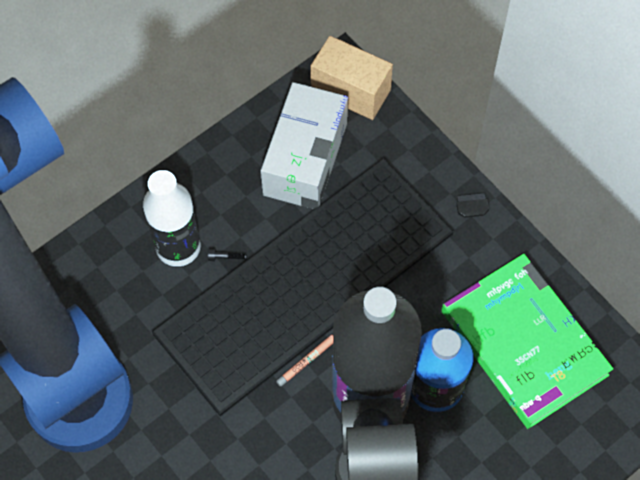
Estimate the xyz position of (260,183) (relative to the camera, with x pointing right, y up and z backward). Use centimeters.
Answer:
(-7.4, 7.0, -164.8)

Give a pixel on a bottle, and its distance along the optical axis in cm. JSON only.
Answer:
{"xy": [374, 348], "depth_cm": 128.4}

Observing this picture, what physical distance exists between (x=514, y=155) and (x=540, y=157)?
0.293 ft

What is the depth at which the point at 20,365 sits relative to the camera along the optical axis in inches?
53.77

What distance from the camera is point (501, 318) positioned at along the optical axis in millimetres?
1548

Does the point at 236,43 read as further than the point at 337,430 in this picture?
Yes

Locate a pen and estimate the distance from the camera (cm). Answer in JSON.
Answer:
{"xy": [305, 361], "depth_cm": 154.5}

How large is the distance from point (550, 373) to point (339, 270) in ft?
0.901

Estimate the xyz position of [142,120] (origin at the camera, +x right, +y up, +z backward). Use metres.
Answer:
(-0.362, 0.244, -2.712)

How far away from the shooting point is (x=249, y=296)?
5.147 ft

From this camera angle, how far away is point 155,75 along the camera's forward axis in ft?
9.038

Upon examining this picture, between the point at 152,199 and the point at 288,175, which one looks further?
the point at 288,175

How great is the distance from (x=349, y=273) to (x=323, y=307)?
2.09 inches

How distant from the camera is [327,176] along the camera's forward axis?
1.633 m

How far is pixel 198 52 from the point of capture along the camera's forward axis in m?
2.777

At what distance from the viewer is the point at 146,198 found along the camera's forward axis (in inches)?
58.84

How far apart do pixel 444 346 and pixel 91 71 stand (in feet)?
5.096

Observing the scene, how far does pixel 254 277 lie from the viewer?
157.9 cm

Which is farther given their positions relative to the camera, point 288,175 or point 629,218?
point 629,218
